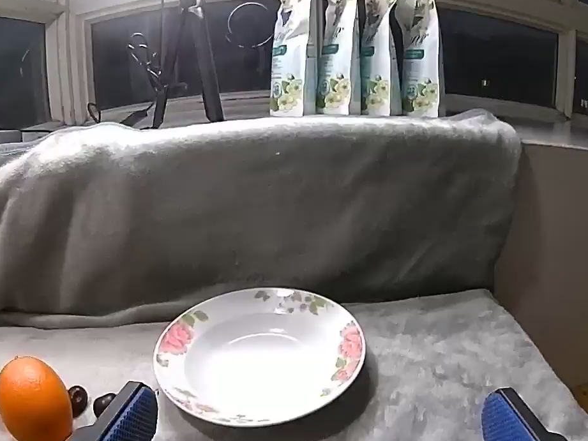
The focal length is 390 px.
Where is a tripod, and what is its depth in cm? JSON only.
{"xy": [191, 16], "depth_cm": 36.9}
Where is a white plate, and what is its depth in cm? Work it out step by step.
Pixel: (251, 356)
Endpoints: (155, 372), (364, 342)
Apparent size = sqrt((364 - 155)**2 + (372 - 342)**2) = 211 px
Physical size ~ 17.4 cm
Depth = focal length * physical size / apparent size = 390 * 17.4 / 211 = 32.2 cm
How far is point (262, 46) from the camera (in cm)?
99.2
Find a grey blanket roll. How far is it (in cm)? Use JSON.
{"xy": [106, 223], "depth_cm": 35.0}
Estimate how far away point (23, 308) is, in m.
0.390
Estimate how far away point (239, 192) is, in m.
0.364
